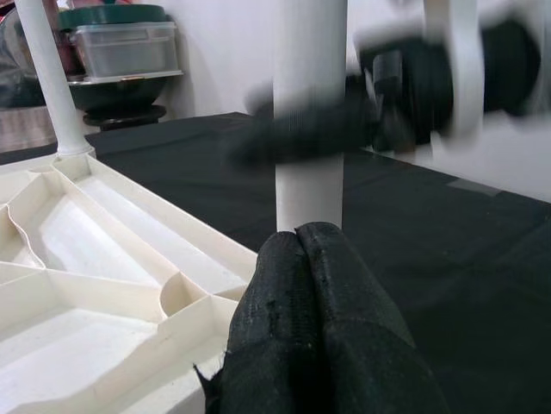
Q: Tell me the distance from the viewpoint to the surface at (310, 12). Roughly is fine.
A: 0.16 meters
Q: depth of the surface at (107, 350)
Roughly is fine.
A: 0.23 meters
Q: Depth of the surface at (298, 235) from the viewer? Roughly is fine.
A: 0.09 meters
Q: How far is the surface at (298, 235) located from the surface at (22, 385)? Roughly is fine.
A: 0.22 meters
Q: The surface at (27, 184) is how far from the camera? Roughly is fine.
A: 0.46 meters
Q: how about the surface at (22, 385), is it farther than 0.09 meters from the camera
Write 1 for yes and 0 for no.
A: 1
